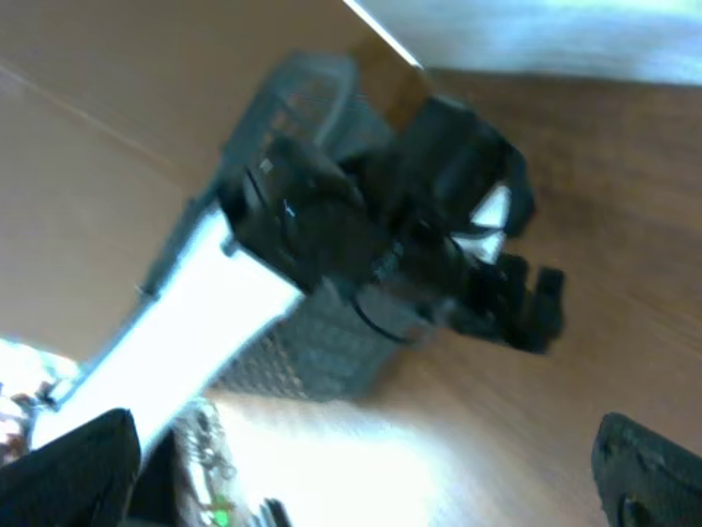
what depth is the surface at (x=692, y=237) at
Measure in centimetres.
The range from the camera to the surface at (x=692, y=237) is 42.6 cm.
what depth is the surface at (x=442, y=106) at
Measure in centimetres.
The range from the camera to the surface at (x=442, y=106) is 27.3 cm.
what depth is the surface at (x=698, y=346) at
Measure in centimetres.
The range from the camera to the surface at (x=698, y=346) is 38.9 cm.
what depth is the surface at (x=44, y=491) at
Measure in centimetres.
The range from the camera to the surface at (x=44, y=491) is 6.9 cm.
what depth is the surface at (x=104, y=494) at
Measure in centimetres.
The range from the camera to the surface at (x=104, y=494) is 8.5 cm.
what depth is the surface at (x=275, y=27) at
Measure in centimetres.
The range from the camera to the surface at (x=275, y=27) is 84.9 cm.
